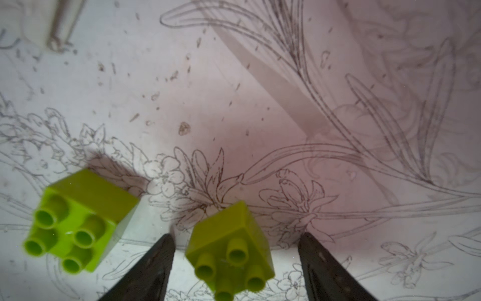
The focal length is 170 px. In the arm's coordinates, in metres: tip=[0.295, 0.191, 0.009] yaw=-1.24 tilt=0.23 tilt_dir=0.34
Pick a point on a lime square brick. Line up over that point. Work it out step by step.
Lime square brick: at (82, 214)
Where the gripper would land: (237, 243)
Error right in the image ≈ -0.065 m
Error up in the image ≈ 0.029 m
Image right, in the arm's axes = (cos(yaw), sin(yaw)) = (cos(-1.24), sin(-1.24)) = (0.325, -0.946)
Image up, in the arm's axes = (-sin(yaw), cos(yaw)) = (0.946, 0.325)
Move = error right × image right + error up × image up = -0.065 × (0.325, -0.946) + 0.029 × (0.946, 0.325) = (0.006, 0.071) m
Target = tip + move = (0.295, 0.191) + (0.006, 0.071) = (0.301, 0.262) m
Length of the move = √(0.006² + 0.071²) = 0.071 m
Lined up before the move (within 0.02 m)? 0.071 ≥ 0.02, so no
